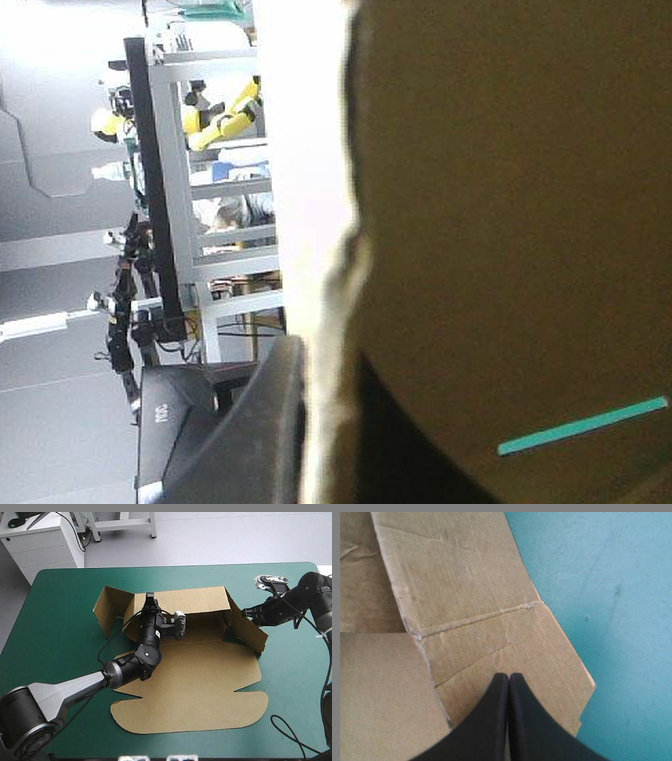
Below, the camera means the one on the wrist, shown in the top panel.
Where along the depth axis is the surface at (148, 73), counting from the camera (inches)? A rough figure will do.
65
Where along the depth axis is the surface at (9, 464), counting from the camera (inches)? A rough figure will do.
132
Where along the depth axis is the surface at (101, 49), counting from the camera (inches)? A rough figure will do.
195
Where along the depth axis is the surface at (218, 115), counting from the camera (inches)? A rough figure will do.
133
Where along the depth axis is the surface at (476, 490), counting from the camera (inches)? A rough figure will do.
3
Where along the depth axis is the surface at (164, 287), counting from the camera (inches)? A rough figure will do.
73
